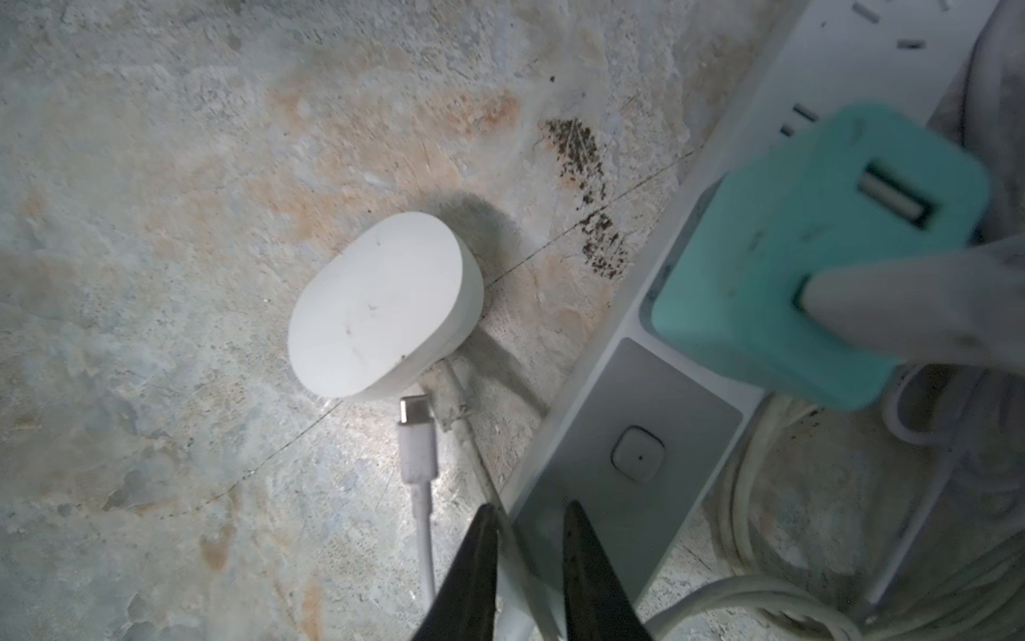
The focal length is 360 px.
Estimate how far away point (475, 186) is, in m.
0.130
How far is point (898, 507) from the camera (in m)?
0.129
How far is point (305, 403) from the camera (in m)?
0.132
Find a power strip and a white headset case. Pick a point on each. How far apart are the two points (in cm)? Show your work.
Power strip: pixel (626, 389), depth ≈ 10.0 cm
White headset case: pixel (383, 311), depth ≈ 9.9 cm
Offset across the image ≈ 7.0 cm
Depth offset = 10.0 - 9.9 = 0.1 cm
Straight-line distance = √(offset across the image² + depth offset²) = √(7.0² + 0.1²) = 7.0 cm
